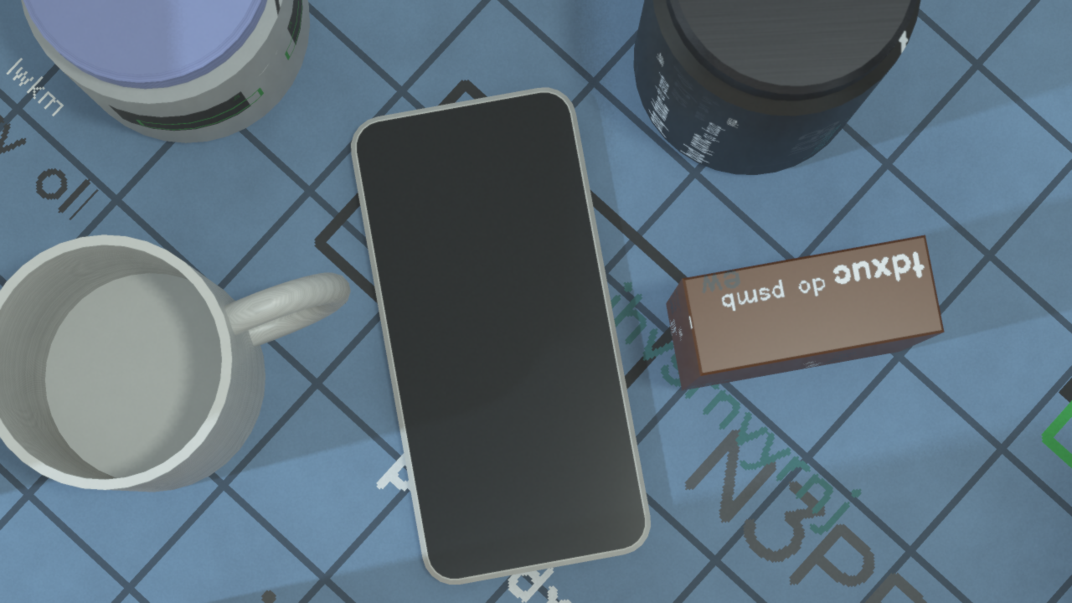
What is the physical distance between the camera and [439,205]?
81.0 cm

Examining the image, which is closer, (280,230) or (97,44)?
(97,44)

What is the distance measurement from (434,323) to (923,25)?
0.20m

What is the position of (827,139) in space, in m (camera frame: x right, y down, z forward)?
(0.094, -0.052, 0.780)

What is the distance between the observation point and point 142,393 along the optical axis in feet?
2.65

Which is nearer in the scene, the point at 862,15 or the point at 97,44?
the point at 862,15

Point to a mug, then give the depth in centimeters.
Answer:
(137, 363), 81.0 centimeters

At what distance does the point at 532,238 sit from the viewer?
0.81 m

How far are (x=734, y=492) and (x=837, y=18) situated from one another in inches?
7.81

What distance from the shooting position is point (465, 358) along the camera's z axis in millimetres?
806

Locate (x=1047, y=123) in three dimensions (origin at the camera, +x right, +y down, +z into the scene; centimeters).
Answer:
(17.3, -6.0, 82.1)

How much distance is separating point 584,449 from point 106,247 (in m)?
0.17

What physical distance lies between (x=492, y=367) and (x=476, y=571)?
2.66 inches

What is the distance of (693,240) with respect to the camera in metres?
0.82

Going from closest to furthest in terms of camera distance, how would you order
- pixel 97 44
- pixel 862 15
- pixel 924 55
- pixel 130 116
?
pixel 862 15 < pixel 97 44 < pixel 130 116 < pixel 924 55

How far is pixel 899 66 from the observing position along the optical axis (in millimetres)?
823

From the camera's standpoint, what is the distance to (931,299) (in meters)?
0.72

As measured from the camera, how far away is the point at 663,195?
819 mm
